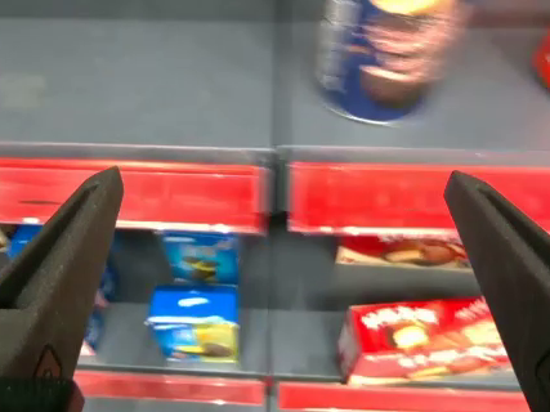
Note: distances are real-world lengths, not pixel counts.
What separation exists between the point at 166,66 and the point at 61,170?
3.86 inches

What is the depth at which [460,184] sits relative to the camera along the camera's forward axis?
11.6 centimetres

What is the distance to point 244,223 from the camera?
24.2 centimetres

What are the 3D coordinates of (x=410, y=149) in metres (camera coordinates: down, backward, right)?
(-0.031, -0.230, 0.073)

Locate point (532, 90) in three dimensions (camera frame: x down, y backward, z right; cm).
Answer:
(-7.1, -26.2, 15.8)

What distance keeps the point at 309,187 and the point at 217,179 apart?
5.1 cm

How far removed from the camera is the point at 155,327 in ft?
1.57

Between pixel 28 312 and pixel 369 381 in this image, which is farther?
pixel 369 381

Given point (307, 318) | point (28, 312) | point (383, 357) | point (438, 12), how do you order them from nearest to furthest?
1. point (28, 312)
2. point (438, 12)
3. point (383, 357)
4. point (307, 318)

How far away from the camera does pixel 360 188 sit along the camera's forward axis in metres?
0.24

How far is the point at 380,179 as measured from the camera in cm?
23.3

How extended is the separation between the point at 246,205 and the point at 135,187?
0.06 metres

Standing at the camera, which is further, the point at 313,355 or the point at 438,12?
the point at 313,355

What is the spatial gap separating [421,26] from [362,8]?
0.03 m

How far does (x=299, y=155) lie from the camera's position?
231 millimetres

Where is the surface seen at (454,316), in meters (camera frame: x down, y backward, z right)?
(0.121, -0.473, 0.196)

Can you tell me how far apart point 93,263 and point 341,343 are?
0.47 m

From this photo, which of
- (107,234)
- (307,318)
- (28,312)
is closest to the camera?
(28,312)

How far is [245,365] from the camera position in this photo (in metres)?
0.53

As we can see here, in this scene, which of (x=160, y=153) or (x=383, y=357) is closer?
(x=160, y=153)

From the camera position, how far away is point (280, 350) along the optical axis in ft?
1.77

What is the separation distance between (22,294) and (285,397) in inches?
19.75

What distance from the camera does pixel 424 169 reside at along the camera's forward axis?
0.23 m
